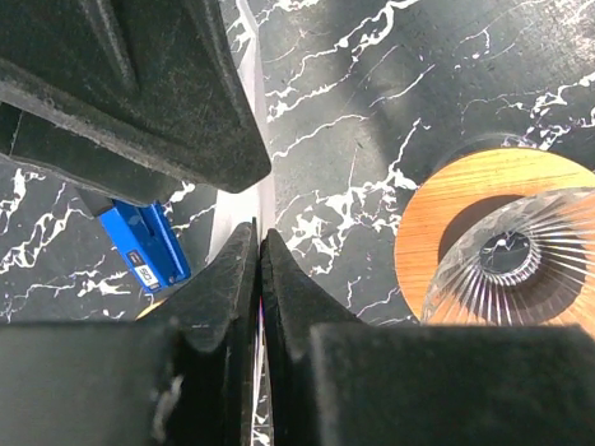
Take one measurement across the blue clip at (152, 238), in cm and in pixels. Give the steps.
Physical span ~ 4.9 cm
Opposite edges: (121, 254), (171, 229)
Apparent span = sqrt((171 - 121)**2 + (254 - 229)**2) = 56 px
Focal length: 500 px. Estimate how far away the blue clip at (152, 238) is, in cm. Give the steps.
Depth = focal length * physical span / apparent span = 500 * 4.9 / 56 = 43.8 cm
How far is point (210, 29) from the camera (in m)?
0.104
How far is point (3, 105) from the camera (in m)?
0.134
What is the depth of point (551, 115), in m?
0.331
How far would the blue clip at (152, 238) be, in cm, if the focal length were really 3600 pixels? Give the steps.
Depth = focal length * physical span / apparent span = 3600 * 4.9 / 56 = 315.0 cm
